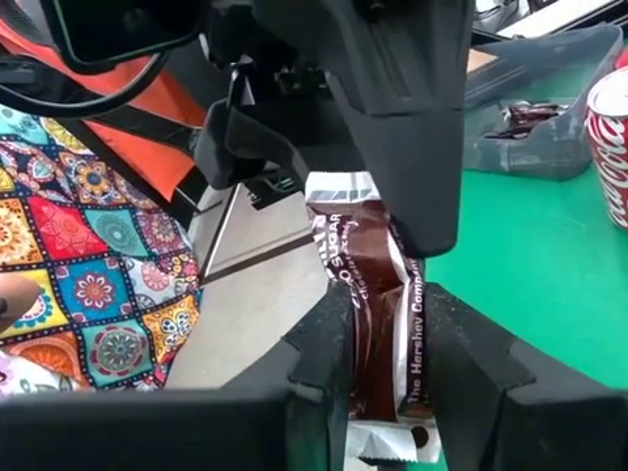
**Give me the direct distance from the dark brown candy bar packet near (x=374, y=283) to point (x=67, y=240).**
2402 mm

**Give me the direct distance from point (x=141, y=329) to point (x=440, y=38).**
2407 mm

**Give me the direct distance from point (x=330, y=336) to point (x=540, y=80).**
531 mm

